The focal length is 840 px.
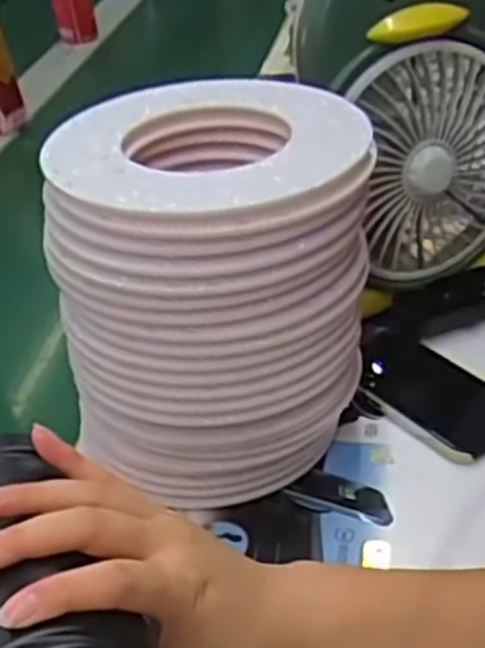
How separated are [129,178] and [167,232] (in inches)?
1.88

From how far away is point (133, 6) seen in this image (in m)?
1.860

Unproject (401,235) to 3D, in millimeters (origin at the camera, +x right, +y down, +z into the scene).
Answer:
(150, -79, 816)

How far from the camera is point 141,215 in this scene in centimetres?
46.2

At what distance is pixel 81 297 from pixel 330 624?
0.783 ft

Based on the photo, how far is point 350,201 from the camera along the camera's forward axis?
1.648 ft

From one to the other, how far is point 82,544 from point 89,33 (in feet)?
4.500

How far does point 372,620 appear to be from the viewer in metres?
0.388

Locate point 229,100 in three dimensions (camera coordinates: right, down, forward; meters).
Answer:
(-0.008, -0.139, 0.578)

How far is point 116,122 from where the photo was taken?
57.8cm

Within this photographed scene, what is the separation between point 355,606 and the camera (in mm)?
387

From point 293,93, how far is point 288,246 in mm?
144

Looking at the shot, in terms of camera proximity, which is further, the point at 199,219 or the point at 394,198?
the point at 394,198

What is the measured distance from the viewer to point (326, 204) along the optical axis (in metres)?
0.483

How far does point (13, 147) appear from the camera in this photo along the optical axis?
121.5cm

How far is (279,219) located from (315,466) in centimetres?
20.8

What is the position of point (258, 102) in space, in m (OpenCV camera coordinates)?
(0.011, -0.138, 0.578)

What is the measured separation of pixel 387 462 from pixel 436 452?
0.119 feet

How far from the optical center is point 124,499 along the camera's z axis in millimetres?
352
